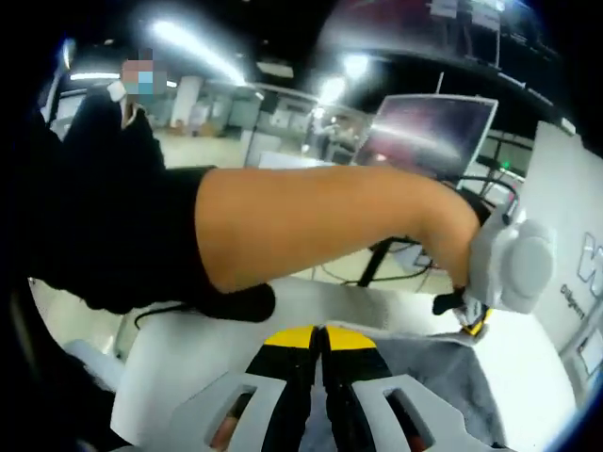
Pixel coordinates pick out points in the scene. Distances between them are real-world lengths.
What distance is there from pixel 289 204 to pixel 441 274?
2723 mm

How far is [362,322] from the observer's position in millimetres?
253

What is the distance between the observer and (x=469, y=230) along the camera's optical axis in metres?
0.127

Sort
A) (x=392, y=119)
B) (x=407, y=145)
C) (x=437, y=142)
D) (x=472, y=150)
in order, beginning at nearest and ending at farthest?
1. (x=472, y=150)
2. (x=437, y=142)
3. (x=407, y=145)
4. (x=392, y=119)

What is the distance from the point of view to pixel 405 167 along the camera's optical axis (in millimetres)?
318

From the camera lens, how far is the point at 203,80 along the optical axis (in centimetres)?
255.2

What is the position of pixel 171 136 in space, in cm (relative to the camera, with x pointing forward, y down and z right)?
(282.9, -197.5, -283.3)

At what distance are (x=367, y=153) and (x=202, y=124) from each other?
4065mm

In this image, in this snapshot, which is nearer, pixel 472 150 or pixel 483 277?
pixel 483 277

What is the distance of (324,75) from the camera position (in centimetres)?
318.2

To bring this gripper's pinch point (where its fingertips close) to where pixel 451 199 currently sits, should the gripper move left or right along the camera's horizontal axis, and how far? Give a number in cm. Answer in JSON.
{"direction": "right", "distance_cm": 10.5}

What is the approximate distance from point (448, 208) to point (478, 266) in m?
0.054

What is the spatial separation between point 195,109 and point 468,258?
14.498ft

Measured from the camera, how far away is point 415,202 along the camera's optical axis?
0.140 metres

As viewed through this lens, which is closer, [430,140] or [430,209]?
[430,209]

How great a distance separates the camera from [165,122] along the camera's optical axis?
2.606 m

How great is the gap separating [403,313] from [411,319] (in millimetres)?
18

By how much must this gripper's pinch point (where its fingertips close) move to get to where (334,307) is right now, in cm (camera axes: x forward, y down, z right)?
(13.8, 4.5, 1.6)

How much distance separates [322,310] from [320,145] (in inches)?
157.60

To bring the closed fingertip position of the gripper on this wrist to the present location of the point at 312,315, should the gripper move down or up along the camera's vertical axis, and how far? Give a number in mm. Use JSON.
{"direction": "down", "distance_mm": 48}

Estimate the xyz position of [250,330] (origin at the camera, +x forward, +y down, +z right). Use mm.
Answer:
(194, 105, -70)

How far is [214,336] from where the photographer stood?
171 millimetres

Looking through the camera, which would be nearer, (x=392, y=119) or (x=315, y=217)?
(x=315, y=217)

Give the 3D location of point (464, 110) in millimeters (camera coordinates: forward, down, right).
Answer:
(201, -199, 239)

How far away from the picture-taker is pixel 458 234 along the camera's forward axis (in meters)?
0.132

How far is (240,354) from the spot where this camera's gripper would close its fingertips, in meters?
0.113

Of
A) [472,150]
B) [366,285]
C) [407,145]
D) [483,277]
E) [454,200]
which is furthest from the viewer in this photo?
[366,285]
